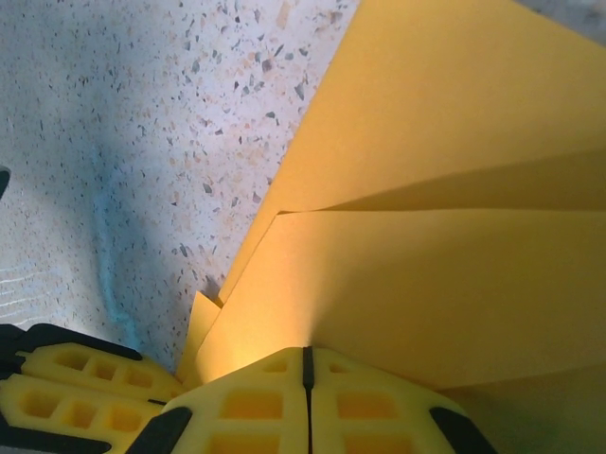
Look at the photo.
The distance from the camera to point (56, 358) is 0.12 m.
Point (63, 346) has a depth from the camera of 0.13 m.
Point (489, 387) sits 0.06 m from the camera.
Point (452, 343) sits 0.07 m from the camera.
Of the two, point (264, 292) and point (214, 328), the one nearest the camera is point (264, 292).
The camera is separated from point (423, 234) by 0.07 m.
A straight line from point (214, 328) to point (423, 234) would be 0.08 m long.
